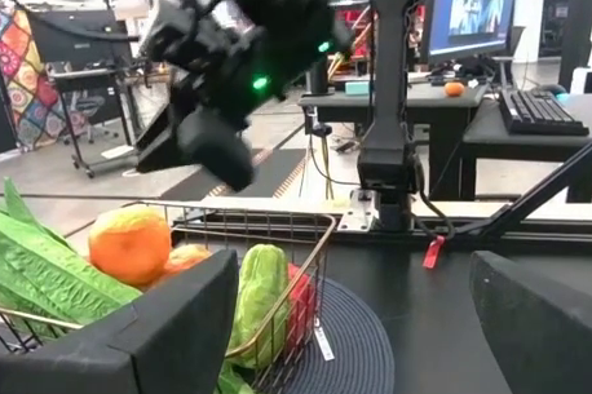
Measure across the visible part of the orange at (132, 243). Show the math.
True span ≈ 7.2 cm
Edges: (90, 230), (166, 255)
Span in the image = √((166 - 90)² + (255 - 230)²) = 80 px
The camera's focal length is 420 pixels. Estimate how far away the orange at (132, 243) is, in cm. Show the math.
Distance from the camera = focal length × true span / span in the image = 420 × 7.2 / 80 = 37.8 cm
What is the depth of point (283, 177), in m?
3.12
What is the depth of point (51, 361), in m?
0.04
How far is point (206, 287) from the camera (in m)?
0.08
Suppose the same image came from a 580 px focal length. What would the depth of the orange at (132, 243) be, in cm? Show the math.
Distance from the camera = focal length × true span / span in the image = 580 × 7.2 / 80 = 52.2 cm
